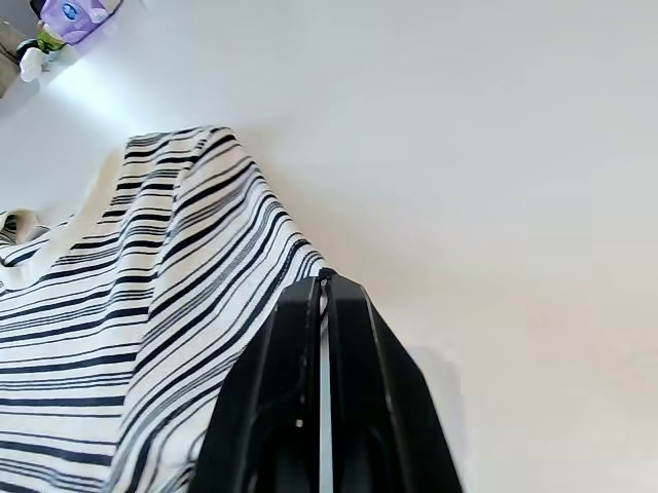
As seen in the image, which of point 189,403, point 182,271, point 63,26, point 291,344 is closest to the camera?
point 291,344

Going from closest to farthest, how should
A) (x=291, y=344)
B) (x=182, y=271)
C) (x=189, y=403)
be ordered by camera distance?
(x=291, y=344), (x=189, y=403), (x=182, y=271)

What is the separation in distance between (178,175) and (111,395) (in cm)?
11.7

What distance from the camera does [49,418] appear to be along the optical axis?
0.140 meters

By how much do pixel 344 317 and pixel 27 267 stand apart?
248mm

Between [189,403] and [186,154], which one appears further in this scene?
[186,154]

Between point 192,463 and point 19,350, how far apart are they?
0.166 metres

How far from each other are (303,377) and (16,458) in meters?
0.170

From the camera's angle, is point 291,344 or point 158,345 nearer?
point 291,344

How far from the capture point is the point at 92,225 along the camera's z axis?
194mm

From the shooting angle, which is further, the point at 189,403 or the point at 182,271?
the point at 182,271

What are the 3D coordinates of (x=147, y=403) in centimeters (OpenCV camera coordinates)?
(-6.5, 5.0, 11.3)

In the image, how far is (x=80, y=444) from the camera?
0.123 meters

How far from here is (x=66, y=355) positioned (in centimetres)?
15.8

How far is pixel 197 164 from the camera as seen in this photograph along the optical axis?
0.576 ft

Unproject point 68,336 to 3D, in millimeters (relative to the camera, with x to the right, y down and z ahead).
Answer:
(-137, 38, 165)

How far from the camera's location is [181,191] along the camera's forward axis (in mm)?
172

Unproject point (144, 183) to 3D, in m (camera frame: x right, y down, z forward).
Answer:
(-0.110, -0.049, 0.188)

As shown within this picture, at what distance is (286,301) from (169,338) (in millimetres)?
74

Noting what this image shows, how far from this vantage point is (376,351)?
65 mm

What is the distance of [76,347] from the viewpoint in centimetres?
15.6

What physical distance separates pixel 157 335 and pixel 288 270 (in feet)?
0.203

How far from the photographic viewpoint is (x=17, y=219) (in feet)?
0.836
